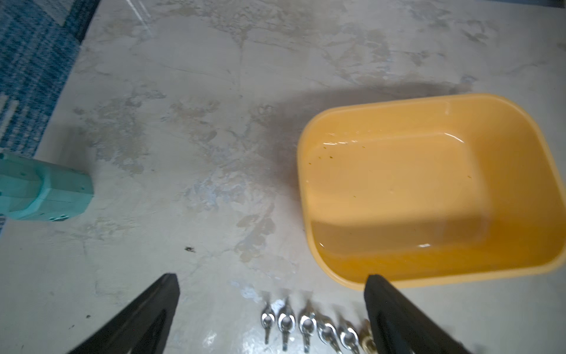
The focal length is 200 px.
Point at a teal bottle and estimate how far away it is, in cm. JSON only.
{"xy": [46, 186], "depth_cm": 20.7}
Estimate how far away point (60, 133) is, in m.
0.274
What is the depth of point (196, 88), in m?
0.286
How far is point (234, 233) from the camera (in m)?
0.245
